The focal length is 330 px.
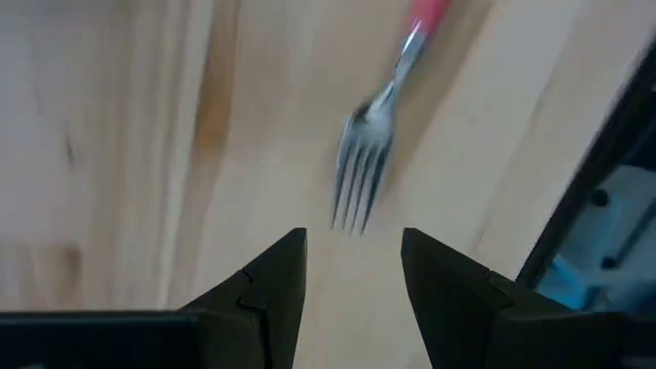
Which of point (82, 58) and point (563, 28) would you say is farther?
point (563, 28)

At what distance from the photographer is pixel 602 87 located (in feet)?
0.642

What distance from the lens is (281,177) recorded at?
17.9 cm

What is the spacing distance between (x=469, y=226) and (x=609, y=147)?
0.339 ft

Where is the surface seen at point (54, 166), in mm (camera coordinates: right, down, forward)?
(-130, -10, 155)

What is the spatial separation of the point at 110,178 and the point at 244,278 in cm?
13.2

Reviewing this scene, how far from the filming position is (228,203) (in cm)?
17.9

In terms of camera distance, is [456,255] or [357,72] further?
[357,72]

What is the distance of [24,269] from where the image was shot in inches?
6.71

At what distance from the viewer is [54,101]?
14.5 centimetres

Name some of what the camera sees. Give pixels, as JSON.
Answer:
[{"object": "pink handle", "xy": [427, 13]}]

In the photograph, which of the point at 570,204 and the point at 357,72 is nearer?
the point at 357,72

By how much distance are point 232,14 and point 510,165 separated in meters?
0.177

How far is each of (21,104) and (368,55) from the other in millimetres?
157

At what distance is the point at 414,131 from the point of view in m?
0.183

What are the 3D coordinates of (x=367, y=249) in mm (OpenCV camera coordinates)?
(23, 39, 208)

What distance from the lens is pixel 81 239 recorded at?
6.71 inches

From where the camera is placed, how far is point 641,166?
0.227 metres
